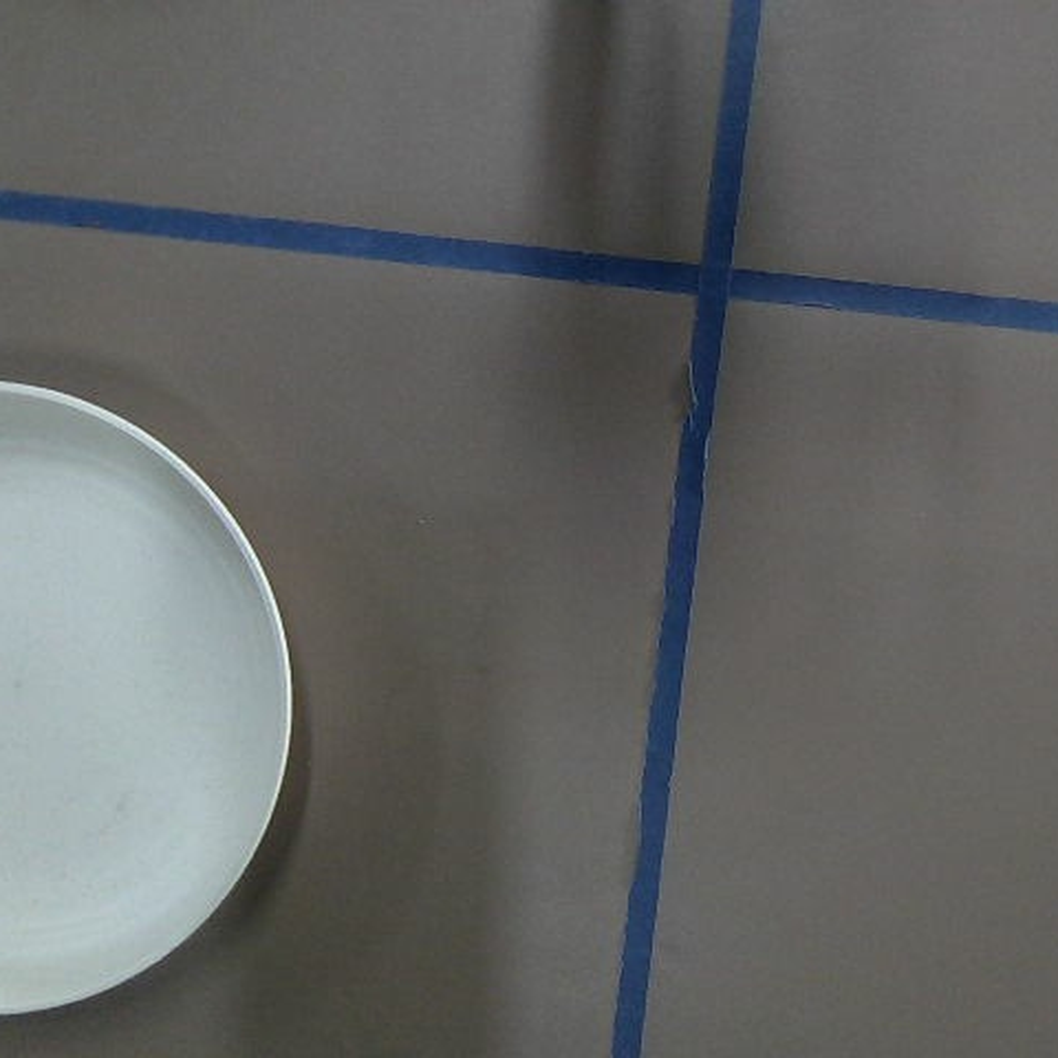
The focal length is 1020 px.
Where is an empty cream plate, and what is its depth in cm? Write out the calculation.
Location: (78, 693)
Edges: (108, 413), (108, 990)
Apparent size = 990 - 413 = 577 px
Real size ≈ 18.7 cm
Distance from the camera = focal length · real size / apparent size = 1020 · 18.7 / 577 = 33.1 cm
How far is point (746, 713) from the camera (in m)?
0.346
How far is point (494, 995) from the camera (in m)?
0.350
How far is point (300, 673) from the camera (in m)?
0.351
